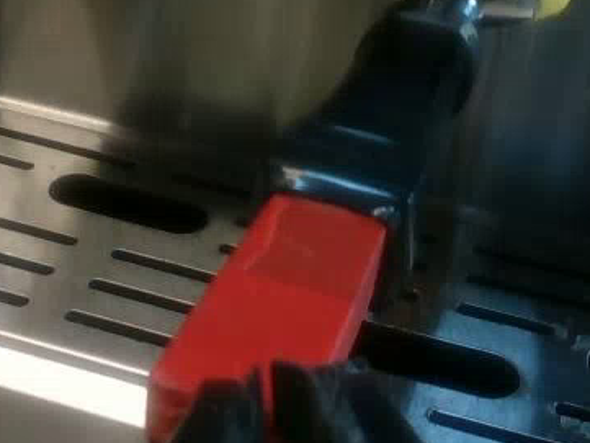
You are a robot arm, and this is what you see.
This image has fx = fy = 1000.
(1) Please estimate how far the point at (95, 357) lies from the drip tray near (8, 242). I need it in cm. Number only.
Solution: 6.4
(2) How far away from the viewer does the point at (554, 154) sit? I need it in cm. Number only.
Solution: 34.6
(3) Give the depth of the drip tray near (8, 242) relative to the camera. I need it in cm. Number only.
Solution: 33.1
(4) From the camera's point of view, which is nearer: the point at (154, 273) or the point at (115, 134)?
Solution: point at (154, 273)
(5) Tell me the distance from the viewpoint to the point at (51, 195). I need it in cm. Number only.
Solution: 35.5
